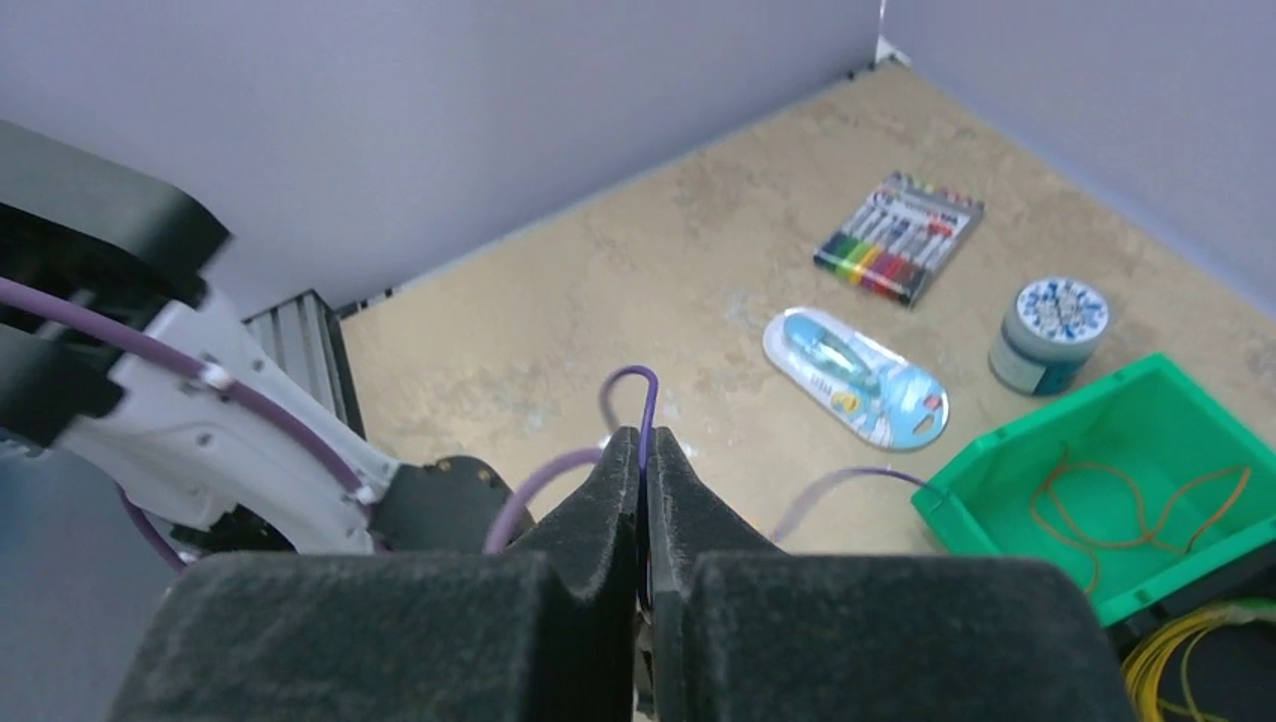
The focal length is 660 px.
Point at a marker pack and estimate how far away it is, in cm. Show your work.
Pixel: (900, 238)
Opposite edges: (860, 205), (944, 267)
Size in the image = sqrt((944 - 860)**2 + (267 - 205)**2) = 104 px
Real size ~ 10.1 cm
Distance from the camera = focal length * real size / size in the image = 660 * 10.1 / 104 = 64.1 cm
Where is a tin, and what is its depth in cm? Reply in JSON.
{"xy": [1051, 334], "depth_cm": 45.4}
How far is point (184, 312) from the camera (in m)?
0.225
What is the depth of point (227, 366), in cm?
24.2
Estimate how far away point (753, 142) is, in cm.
73.3
